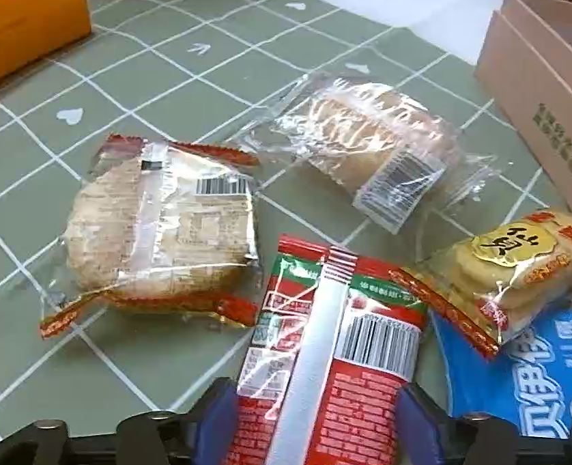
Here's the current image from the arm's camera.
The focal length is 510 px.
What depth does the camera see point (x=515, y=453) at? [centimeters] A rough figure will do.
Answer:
8 centimeters.
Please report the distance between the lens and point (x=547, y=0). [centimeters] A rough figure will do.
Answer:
28 centimeters.
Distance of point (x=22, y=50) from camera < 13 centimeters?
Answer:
No.
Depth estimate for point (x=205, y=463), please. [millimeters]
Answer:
96 millimeters.
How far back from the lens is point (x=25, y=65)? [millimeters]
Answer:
302 millimeters.
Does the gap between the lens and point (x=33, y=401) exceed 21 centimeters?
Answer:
No.
